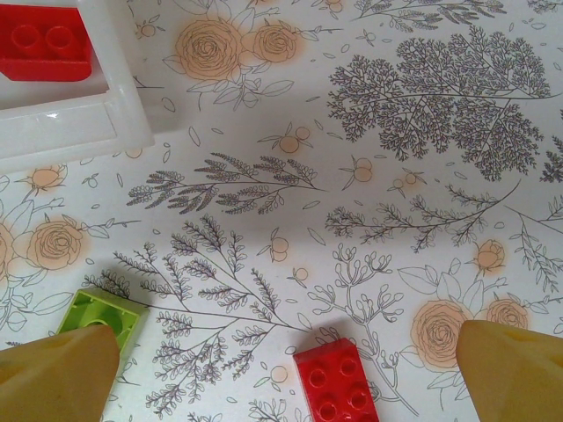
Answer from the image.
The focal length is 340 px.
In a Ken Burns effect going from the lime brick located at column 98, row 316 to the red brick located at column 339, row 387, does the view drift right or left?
right
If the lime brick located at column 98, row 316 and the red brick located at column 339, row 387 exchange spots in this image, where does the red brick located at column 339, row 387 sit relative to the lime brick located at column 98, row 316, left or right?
left
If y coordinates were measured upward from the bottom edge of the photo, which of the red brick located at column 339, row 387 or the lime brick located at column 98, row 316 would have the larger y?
the lime brick
